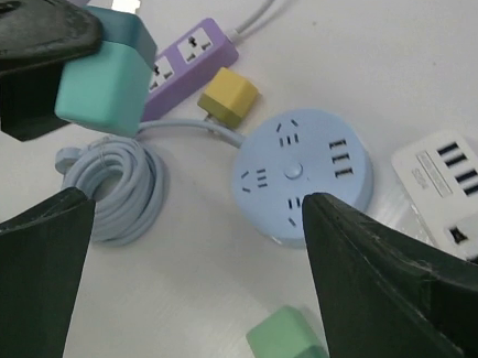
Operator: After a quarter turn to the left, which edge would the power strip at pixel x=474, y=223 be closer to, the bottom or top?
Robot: top
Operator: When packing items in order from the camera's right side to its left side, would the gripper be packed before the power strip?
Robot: no
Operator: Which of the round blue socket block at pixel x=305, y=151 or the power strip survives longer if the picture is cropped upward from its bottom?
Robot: the round blue socket block
